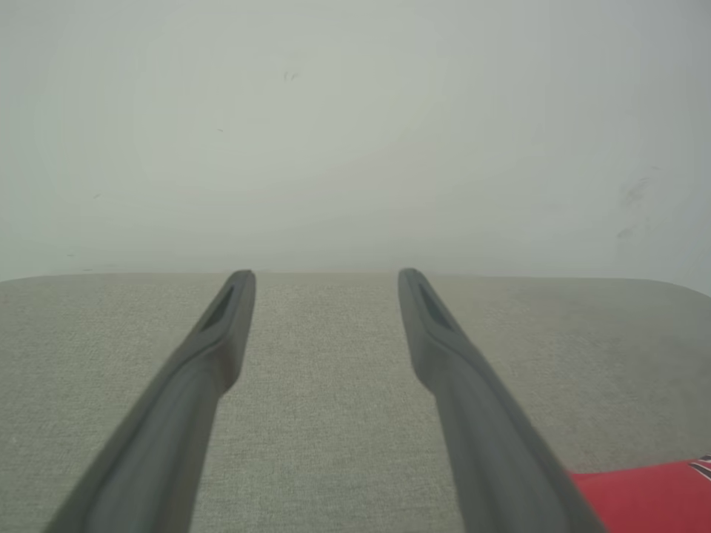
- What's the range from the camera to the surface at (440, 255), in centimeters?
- It's about 75.5cm away.
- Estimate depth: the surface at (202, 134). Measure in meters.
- Close to 0.570m.
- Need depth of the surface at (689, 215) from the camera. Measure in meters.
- Depth: 0.843m.
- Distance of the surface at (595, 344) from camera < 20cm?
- no
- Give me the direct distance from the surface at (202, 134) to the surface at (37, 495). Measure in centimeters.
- It comes to 51.3cm.
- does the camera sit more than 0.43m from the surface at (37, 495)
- no
